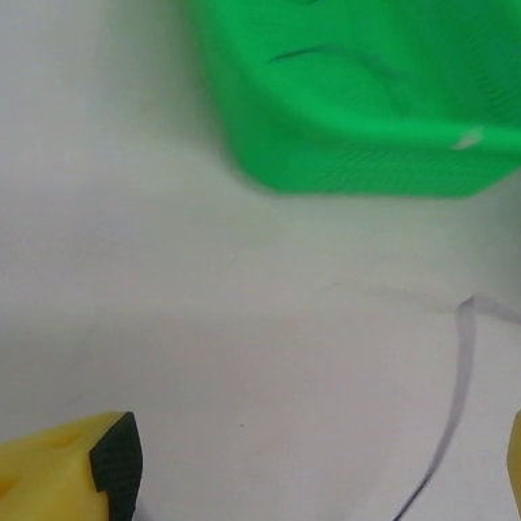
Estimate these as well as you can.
How far above or below the gripper's pointing line does the green basket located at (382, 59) sit in the in-hand camera? Tell me briefly.
Answer:
Go 0.014 meters up.
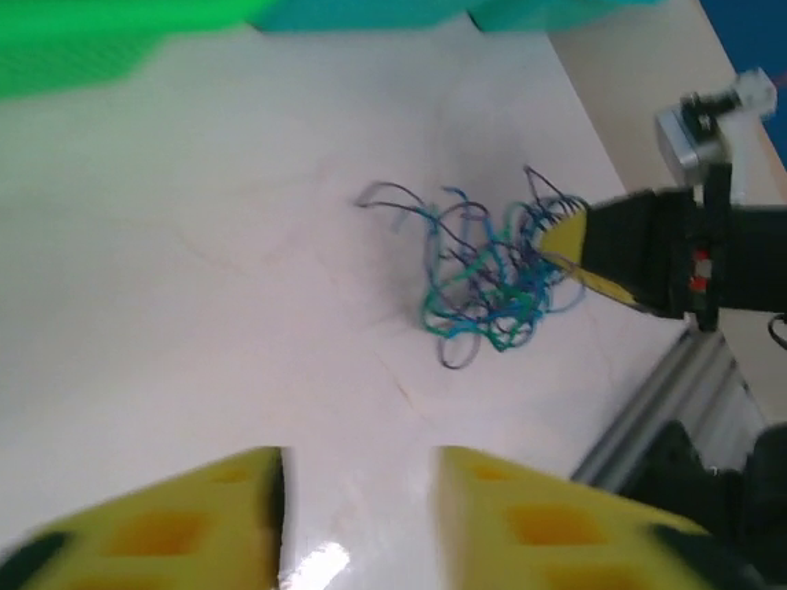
How far above or below the gripper's pointing line does the green basket located at (13, 19) sit in the in-hand camera? Tell me briefly.
Answer:
Go 0.071 meters up.
